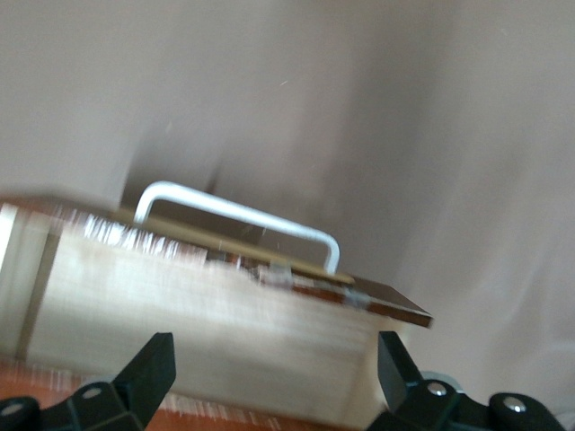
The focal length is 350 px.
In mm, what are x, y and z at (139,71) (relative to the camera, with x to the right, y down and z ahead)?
(-167, -165, 384)

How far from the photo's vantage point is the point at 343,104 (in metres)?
0.42

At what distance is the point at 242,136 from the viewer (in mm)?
410

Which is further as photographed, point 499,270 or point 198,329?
point 499,270

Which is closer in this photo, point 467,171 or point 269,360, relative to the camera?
point 269,360

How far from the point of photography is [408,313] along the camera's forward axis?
29.3cm

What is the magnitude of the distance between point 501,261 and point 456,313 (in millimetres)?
96

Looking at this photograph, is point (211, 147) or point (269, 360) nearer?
point (269, 360)

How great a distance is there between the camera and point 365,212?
44.6 cm

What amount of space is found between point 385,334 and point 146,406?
9.6 cm

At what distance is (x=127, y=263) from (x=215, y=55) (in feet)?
0.81

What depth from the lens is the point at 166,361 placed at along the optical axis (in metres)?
0.14

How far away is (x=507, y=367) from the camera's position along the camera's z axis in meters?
0.51

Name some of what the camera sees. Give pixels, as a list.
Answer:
- handle (238,216)

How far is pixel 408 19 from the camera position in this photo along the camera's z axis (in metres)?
0.41

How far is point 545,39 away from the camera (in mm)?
443

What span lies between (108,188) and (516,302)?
1.859 ft

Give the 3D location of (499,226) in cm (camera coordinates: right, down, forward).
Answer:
(28.7, 1.0, 47.5)
